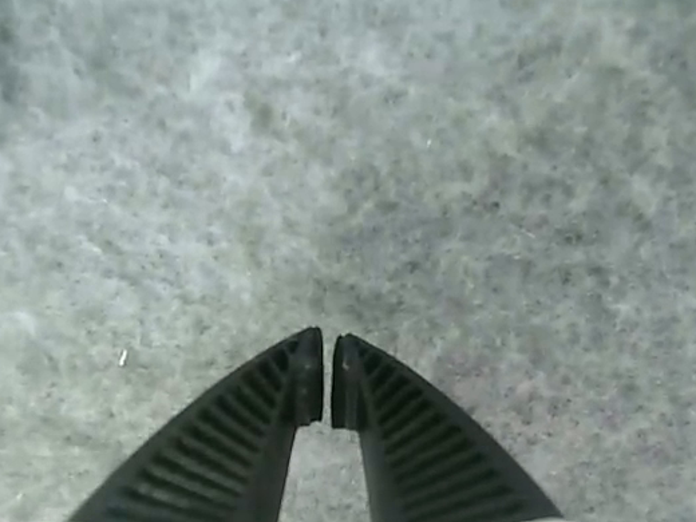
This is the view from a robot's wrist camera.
pixel (304, 229) depth estimate	128 mm
pixel (246, 394) depth estimate	105 mm
viewer distance to pixel (296, 186)	125 mm
depth to pixel (3, 82)	122 mm
pixel (592, 432) range from camera	137 mm
pixel (671, 145) depth estimate	120 mm
